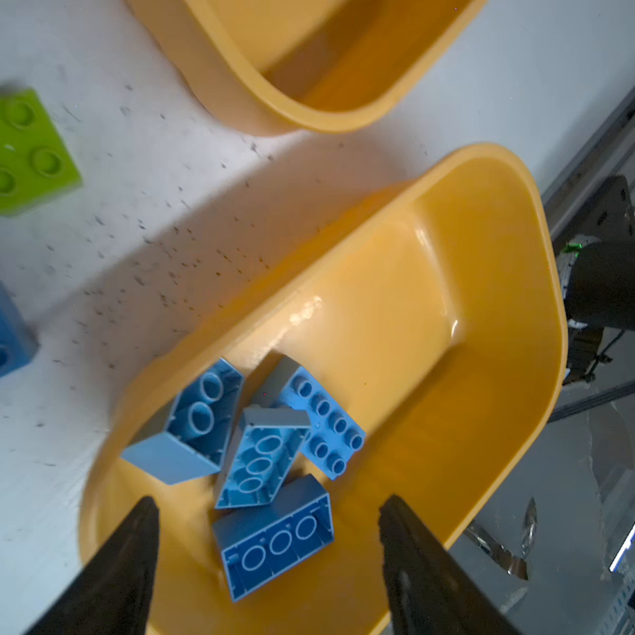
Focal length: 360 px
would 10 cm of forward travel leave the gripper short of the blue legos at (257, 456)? nope
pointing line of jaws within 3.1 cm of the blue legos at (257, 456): nope
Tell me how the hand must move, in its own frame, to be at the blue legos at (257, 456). left 0.3 cm, down 4.7 cm and forward 6.1 cm
